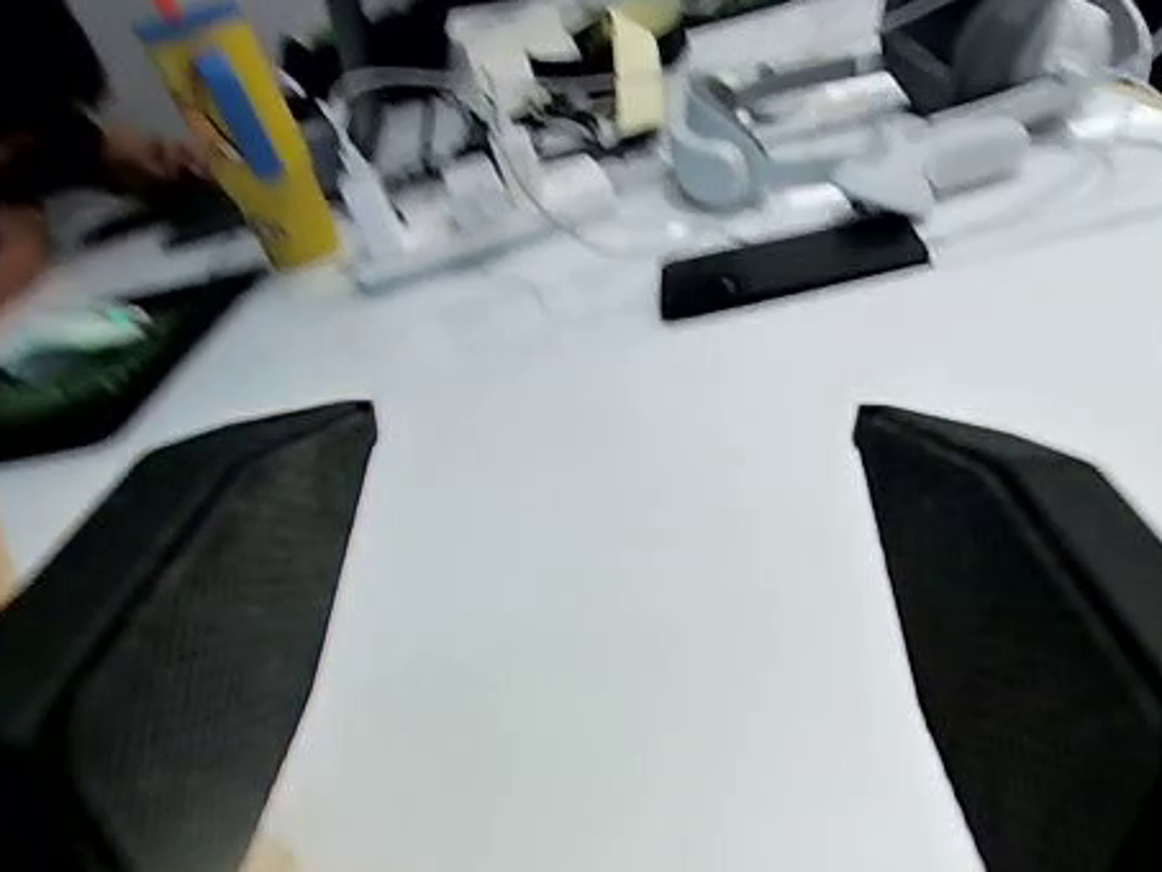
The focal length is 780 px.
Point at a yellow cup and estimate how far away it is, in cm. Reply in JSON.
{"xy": [211, 62], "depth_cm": 61.6}
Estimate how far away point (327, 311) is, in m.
0.625
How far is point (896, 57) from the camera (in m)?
0.636
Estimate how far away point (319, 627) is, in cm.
8.5
